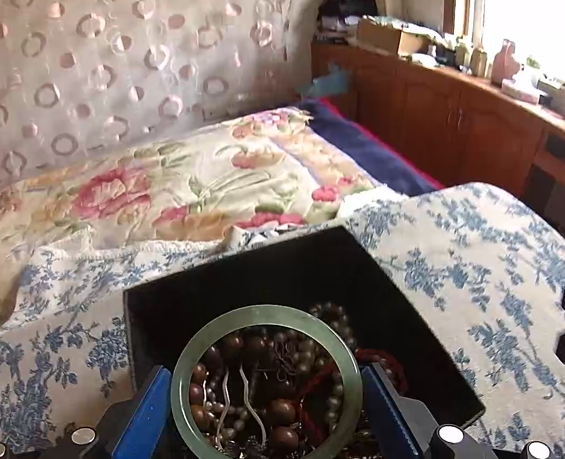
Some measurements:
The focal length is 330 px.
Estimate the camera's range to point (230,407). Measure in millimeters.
roughly 150 mm

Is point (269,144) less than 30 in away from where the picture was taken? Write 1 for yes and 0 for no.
0

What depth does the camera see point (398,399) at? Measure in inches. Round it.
roughly 3 in

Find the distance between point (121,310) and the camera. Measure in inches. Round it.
roughly 8 in

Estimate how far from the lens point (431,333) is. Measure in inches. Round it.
roughly 5 in

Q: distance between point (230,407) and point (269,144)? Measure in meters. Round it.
roughly 1.02 m

